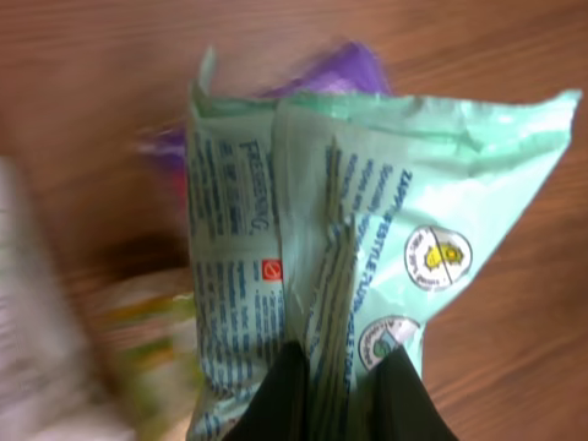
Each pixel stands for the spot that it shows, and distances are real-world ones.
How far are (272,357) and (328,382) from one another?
0.020m

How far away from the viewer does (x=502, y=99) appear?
282 millimetres

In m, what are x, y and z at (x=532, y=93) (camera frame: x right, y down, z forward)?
(0.181, -0.096, 0.285)

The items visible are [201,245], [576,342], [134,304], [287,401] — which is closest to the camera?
[287,401]

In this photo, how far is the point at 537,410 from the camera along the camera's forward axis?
1.125ft

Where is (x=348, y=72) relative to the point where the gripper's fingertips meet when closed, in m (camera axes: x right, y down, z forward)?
(0.021, -0.111, 0.112)

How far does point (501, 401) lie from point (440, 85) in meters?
0.275

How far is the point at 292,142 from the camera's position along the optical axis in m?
0.083

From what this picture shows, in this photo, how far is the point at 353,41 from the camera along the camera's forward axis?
25.7cm

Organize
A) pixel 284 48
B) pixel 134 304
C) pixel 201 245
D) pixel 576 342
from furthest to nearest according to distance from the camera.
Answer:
pixel 576 342 > pixel 284 48 > pixel 134 304 > pixel 201 245

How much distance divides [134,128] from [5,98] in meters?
0.066

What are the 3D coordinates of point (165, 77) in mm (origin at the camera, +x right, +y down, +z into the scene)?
(-75, -85, 243)

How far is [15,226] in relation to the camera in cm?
23.2

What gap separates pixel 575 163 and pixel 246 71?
10.52 inches

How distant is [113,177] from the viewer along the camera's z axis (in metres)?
0.249

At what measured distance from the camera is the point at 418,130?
0.076 metres

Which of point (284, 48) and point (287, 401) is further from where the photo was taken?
point (284, 48)

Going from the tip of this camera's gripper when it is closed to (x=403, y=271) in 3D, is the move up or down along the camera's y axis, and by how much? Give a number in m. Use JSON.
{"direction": "up", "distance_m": 0.024}

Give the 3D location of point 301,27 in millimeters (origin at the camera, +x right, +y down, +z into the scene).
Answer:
(6, -121, 251)

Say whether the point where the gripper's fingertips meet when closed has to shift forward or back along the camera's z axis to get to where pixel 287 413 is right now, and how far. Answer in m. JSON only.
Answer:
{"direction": "back", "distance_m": 0.032}

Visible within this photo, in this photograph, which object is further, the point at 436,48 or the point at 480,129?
the point at 436,48

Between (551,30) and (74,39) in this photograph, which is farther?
(551,30)

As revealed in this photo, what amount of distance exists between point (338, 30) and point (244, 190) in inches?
8.09

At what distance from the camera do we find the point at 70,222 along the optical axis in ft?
0.818

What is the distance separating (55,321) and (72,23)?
171mm

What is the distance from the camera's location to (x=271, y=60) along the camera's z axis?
0.824 ft

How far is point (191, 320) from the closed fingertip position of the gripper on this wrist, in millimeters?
158
